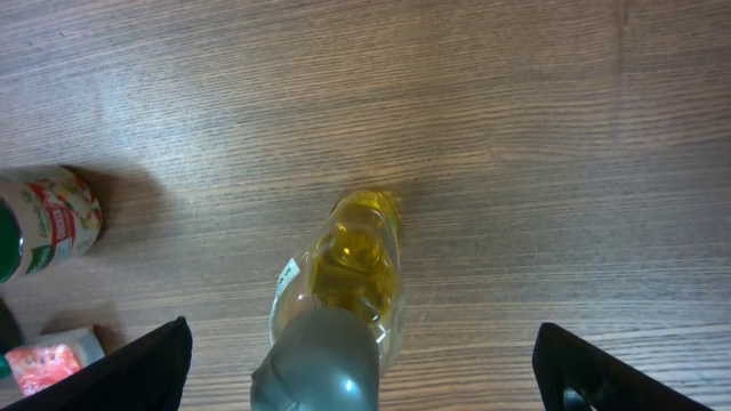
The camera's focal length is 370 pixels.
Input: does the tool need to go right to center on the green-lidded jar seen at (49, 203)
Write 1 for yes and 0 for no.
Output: 0
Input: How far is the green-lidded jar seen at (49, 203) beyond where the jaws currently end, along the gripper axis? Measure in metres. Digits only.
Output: 0.12
